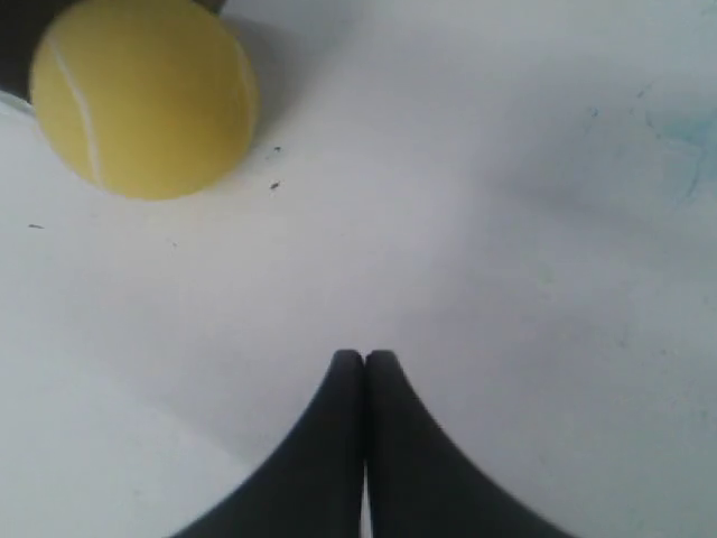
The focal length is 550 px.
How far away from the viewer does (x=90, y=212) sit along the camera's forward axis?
7.60 inches

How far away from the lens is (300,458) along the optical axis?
0.076 metres

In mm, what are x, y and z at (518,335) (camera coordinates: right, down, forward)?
(42, 24, 143)

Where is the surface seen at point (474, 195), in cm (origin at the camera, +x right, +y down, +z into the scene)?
(3.4, -1.4, 15.9)

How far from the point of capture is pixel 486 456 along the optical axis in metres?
0.135

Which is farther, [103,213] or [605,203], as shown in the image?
[103,213]

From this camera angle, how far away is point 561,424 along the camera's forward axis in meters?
0.134

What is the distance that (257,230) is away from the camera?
173mm

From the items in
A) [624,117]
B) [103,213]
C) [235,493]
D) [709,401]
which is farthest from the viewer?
[103,213]

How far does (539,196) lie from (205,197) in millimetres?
105

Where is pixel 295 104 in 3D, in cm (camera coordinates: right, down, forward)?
(-2.1, -4.7, 18.6)

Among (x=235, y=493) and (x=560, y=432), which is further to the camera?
(x=560, y=432)

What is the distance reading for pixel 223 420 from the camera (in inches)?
6.12

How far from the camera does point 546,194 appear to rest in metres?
0.154

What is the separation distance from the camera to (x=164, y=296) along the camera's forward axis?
17.4cm

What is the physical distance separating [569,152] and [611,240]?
2.8 centimetres

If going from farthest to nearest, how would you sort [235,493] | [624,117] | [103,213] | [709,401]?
[103,213]
[624,117]
[709,401]
[235,493]

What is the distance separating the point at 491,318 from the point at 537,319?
0.038 feet

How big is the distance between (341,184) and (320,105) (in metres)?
0.030

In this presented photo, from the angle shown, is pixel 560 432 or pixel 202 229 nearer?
pixel 560 432

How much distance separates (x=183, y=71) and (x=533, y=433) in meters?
0.124

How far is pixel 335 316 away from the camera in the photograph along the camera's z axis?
0.516 ft

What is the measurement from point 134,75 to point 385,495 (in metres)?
0.112
